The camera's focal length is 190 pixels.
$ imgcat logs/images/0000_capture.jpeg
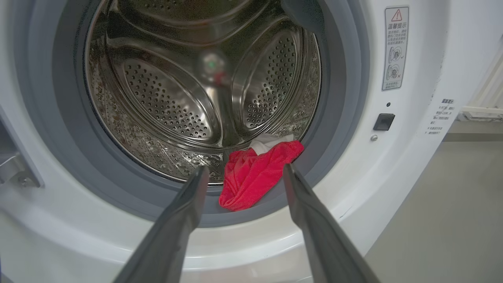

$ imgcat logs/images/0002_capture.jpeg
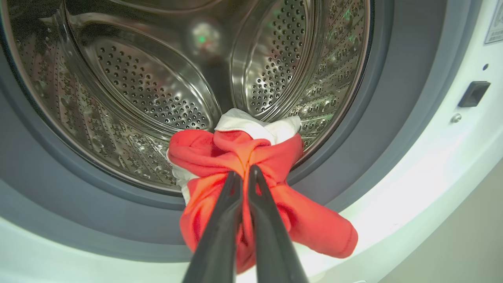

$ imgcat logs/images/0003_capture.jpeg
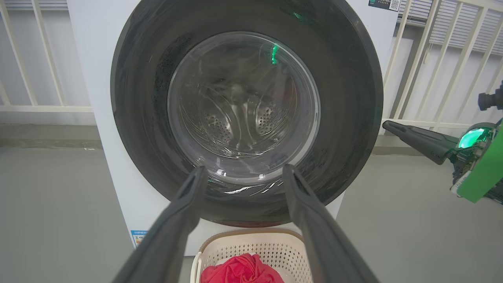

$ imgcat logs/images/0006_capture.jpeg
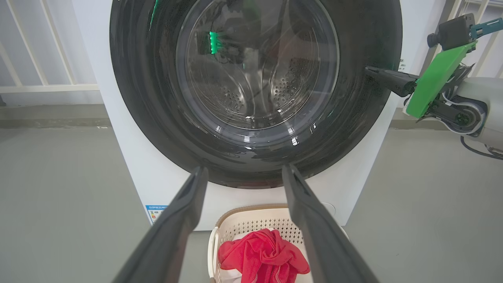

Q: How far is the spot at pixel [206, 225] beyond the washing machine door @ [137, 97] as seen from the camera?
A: approximately 23.9cm
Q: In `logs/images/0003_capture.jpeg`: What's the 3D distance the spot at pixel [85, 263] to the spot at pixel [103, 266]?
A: approximately 6.4cm
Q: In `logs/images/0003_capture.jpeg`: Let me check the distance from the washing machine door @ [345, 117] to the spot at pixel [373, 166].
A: approximately 109.0cm
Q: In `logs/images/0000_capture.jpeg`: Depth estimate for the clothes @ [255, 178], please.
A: approximately 28.9cm
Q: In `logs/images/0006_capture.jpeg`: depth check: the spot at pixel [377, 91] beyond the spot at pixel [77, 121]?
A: no
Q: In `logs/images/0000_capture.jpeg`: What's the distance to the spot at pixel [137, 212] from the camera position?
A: approximately 24.6cm
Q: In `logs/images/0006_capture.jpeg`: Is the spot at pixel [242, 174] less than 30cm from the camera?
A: no
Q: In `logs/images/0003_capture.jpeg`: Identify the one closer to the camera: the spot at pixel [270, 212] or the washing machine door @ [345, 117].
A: the washing machine door @ [345, 117]
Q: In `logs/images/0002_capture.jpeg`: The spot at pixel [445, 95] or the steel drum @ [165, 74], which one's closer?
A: the spot at pixel [445, 95]
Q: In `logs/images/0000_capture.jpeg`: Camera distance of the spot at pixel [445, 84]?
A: approximately 20.3cm
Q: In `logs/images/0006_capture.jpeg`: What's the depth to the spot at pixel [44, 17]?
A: approximately 104.6cm
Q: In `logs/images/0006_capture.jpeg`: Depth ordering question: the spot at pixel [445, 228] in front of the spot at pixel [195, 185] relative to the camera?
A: no
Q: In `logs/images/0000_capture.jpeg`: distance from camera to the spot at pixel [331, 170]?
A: approximately 26.9cm
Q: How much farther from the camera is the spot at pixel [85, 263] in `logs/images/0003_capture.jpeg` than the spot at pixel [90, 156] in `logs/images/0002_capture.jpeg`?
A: 37.3cm
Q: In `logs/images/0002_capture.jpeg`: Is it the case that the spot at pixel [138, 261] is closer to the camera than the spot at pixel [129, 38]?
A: yes
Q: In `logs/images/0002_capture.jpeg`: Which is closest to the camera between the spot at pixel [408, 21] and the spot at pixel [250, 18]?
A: the spot at pixel [408, 21]
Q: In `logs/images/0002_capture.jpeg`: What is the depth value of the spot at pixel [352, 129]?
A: approximately 19.0cm
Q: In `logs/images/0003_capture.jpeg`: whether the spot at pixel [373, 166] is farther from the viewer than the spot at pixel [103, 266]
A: yes
